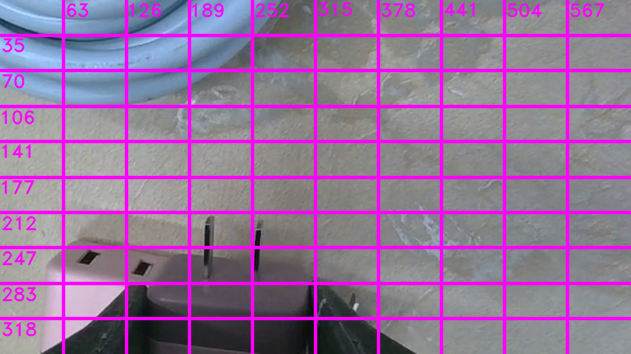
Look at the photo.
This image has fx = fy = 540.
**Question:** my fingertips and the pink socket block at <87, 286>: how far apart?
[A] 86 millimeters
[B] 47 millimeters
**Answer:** [B]

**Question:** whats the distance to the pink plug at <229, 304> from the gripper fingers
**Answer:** 17 millimeters.

